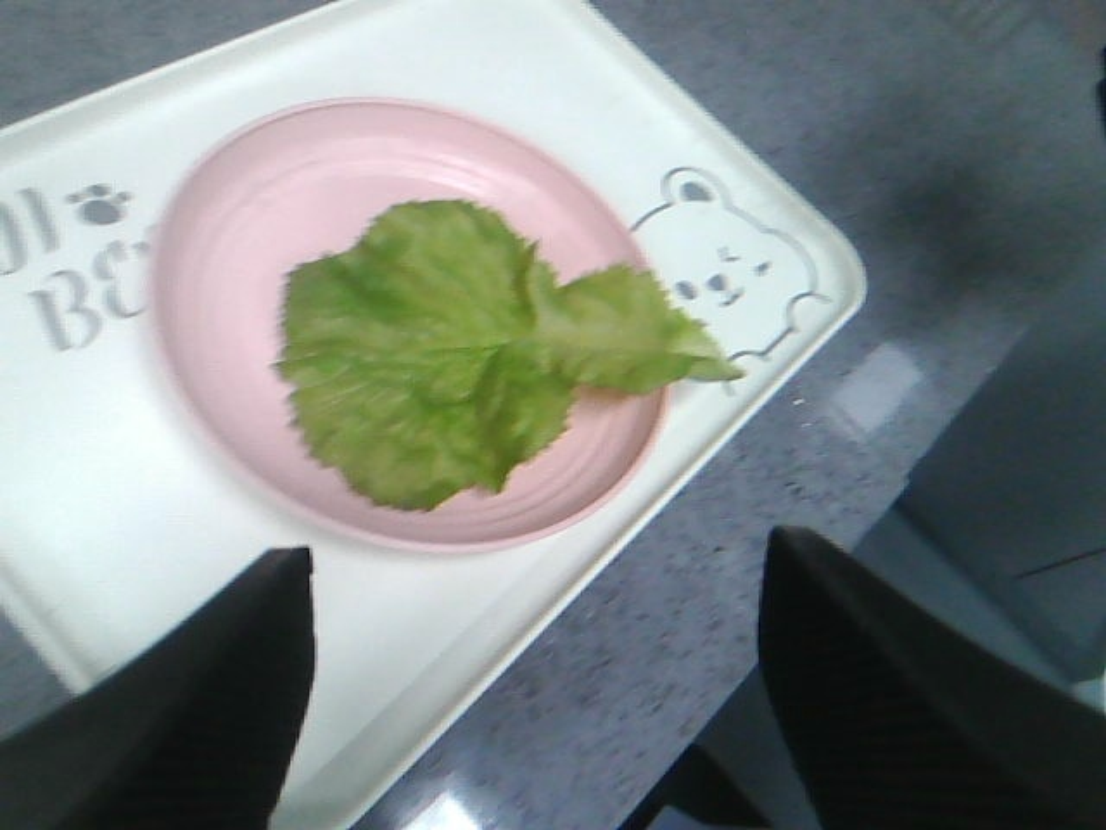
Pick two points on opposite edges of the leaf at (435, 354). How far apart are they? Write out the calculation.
Real size: about 14.2 cm
Edges: (295, 421), (624, 264)
Size in the image = sqrt((624 - 295)^2 + (421 - 264)^2) = 365 px
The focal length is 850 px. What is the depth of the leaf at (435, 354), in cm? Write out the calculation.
Depth = focal length * real size / size in the image = 850 * 14.2 / 365 = 33.1 cm
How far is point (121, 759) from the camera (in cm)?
6.8
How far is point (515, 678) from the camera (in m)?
0.29
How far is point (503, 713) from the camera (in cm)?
28.9
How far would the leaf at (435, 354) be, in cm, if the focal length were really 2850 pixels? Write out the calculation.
Depth = focal length * real size / size in the image = 2850 * 14.2 / 365 = 110.9 cm
